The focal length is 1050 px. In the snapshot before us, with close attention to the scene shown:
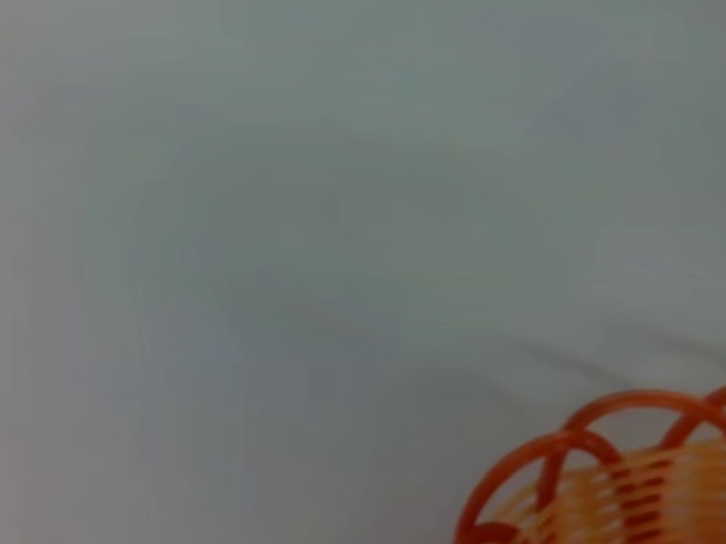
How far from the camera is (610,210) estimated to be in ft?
0.964

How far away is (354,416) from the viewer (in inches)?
10.32

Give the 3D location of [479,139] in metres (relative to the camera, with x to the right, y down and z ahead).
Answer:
(0.034, -0.039, 0.308)

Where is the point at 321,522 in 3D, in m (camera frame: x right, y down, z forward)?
(-0.010, 0.058, 0.248)

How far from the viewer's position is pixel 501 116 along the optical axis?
31.3cm

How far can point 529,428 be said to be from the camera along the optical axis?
0.260 m

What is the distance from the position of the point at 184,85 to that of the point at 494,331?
0.410 ft

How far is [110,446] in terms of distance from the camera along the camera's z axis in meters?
0.259

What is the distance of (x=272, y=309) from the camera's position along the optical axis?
0.279 m

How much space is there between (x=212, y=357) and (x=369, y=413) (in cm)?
4.3

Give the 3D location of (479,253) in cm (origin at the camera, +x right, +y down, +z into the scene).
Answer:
(3.1, -0.5, 28.7)

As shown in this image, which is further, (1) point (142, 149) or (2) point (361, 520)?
(1) point (142, 149)

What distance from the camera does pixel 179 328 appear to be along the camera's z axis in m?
0.277

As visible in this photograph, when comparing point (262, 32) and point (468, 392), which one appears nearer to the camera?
point (468, 392)

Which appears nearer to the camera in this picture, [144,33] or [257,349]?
[257,349]

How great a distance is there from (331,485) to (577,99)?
13.9cm

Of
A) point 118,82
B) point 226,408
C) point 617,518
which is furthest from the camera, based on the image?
point 118,82

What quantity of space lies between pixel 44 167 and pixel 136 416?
0.089 m

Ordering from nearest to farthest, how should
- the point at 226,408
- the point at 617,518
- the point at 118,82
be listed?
the point at 617,518 → the point at 226,408 → the point at 118,82

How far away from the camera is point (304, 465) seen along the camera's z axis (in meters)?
0.256

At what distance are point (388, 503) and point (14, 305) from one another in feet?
0.375

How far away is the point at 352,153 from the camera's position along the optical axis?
0.306 meters

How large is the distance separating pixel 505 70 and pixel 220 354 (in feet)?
0.412
